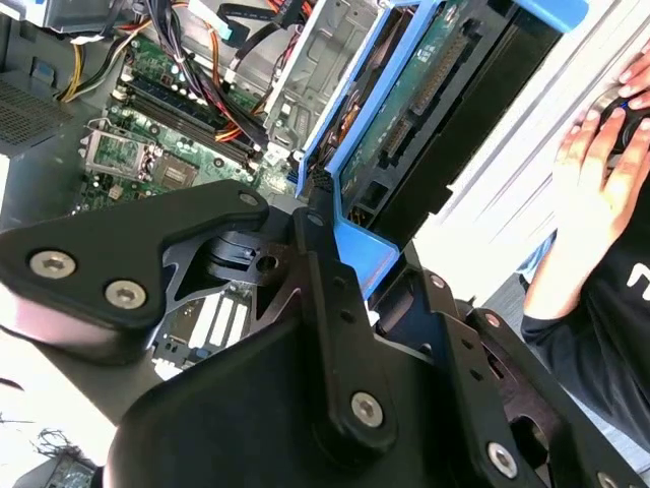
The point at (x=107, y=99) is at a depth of 16.8in.
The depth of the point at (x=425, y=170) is 4.9in.
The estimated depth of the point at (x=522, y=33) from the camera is 4.0in.
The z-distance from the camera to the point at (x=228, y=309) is 20.6in.
